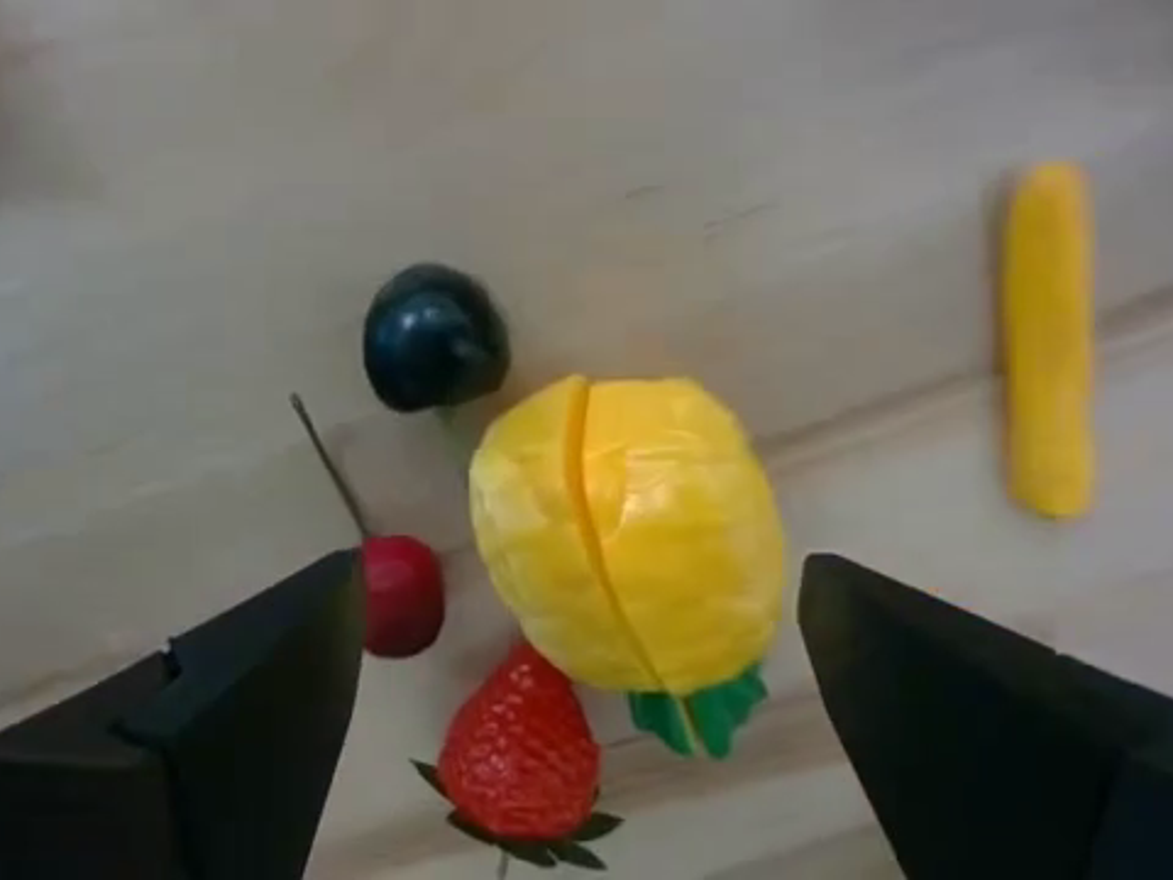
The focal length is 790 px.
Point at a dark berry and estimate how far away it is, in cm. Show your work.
Location: (436, 341)
Edges: (423, 265), (443, 406)
Size in the image = √((443 - 423)² + (406 - 265)²) = 142 px
True size ≈ 2.4 cm
Distance from the camera = focal length × true size / size in the image = 790 × 2.4 / 142 = 13.4 cm
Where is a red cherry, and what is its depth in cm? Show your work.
Location: (399, 595)
Edges: (400, 537), (406, 657)
Size in the image = √((406 - 400)² + (657 - 537)²) = 120 px
True size ≈ 2.2 cm
Distance from the camera = focal length × true size / size in the image = 790 × 2.2 / 120 = 14.5 cm
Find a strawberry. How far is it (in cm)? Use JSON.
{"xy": [519, 749], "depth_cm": 14.8}
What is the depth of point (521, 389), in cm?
15.0
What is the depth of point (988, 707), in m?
0.07
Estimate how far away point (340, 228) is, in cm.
14.0
